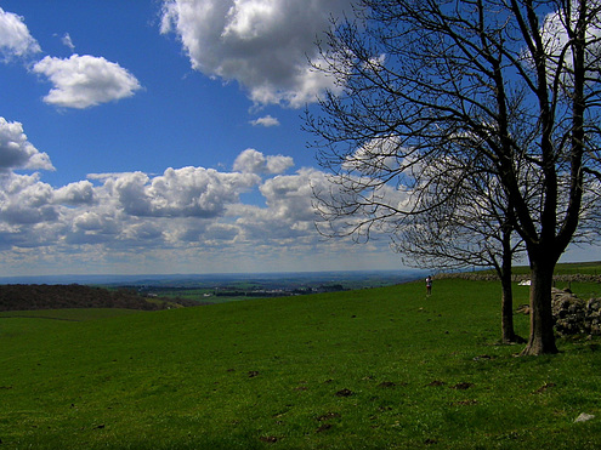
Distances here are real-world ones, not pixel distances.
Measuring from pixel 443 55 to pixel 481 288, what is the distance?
51645 mm

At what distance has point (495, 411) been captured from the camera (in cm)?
1310

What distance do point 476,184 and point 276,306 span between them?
151 ft

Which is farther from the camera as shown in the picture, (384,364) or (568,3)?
(384,364)

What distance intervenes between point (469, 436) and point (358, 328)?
2833 cm

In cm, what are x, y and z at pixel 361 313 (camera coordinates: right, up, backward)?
(633, -934, -4940)

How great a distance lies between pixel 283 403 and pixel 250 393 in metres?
2.91

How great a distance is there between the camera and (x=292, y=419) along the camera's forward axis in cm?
1513

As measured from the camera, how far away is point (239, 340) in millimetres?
39352

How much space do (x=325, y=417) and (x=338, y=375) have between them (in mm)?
6985

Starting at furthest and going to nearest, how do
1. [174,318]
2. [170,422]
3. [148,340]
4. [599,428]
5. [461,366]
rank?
[174,318], [148,340], [461,366], [170,422], [599,428]

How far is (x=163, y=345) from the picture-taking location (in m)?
41.1

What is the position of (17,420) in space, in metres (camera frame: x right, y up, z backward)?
(-12.67, -8.75, -20.11)

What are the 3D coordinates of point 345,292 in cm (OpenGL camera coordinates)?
(668, -1024, -7040)

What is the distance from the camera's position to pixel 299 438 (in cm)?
1303

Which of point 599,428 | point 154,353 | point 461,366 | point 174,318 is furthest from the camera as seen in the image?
point 174,318

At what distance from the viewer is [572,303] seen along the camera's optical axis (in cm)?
2426

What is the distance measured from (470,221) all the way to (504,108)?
4579 mm

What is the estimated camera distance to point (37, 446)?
14.7 metres

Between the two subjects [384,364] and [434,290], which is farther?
[434,290]

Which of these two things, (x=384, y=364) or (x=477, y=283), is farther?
(x=477, y=283)

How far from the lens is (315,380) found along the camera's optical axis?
2127 centimetres

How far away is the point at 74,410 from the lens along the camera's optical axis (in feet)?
69.6
